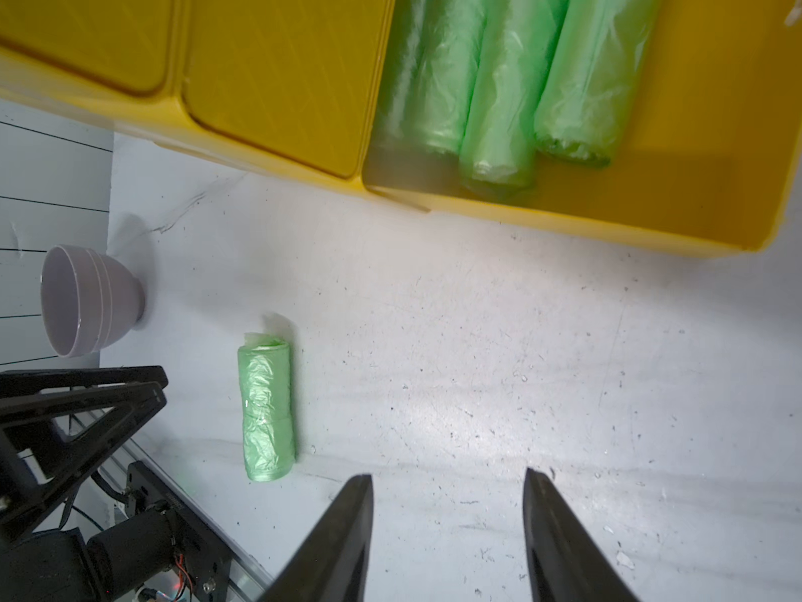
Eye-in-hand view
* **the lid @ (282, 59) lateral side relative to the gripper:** Left.
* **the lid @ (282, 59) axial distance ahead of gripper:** 7.2 cm.
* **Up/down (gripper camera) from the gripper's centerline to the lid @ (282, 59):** Up.
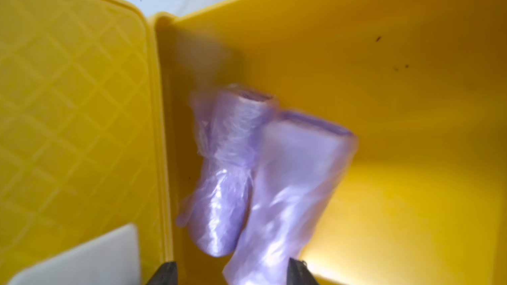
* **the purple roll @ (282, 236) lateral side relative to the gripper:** Right.
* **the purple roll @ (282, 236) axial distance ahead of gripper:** 1.9 cm.
